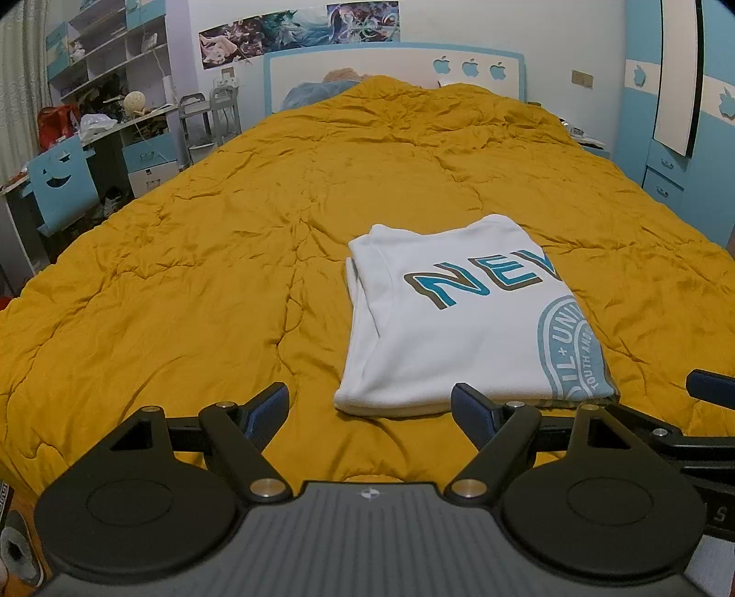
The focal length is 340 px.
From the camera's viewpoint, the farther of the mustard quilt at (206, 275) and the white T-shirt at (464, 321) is the mustard quilt.
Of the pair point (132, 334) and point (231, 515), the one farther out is point (132, 334).
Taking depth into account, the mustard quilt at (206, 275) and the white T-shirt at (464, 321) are 0.345m apart.
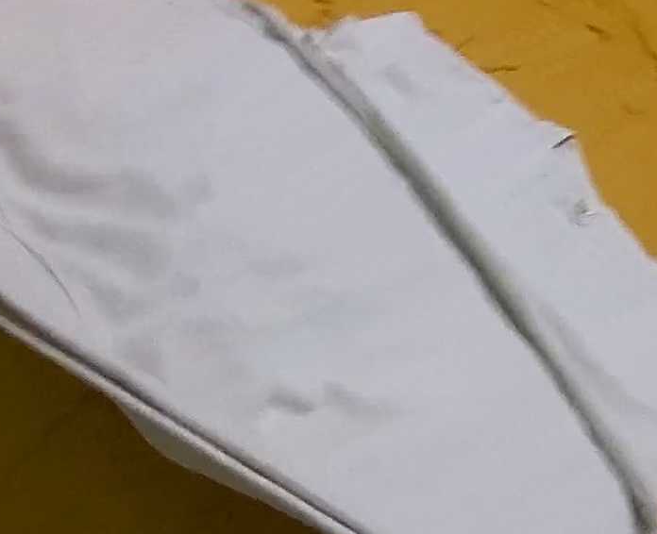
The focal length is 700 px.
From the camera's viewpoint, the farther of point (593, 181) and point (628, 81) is point (628, 81).
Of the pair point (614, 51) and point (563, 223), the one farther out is point (614, 51).
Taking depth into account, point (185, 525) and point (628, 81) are 1.043m apart.
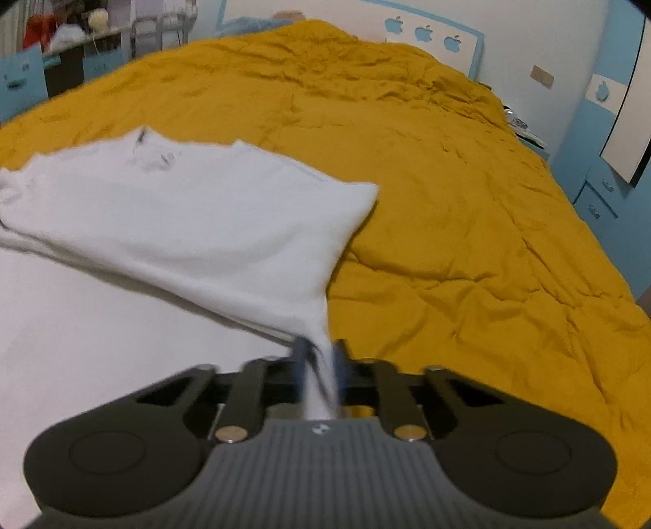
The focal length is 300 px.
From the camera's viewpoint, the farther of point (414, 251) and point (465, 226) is point (465, 226).
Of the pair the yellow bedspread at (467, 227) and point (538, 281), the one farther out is the yellow bedspread at (467, 227).
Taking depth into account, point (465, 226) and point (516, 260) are 0.073m apart.
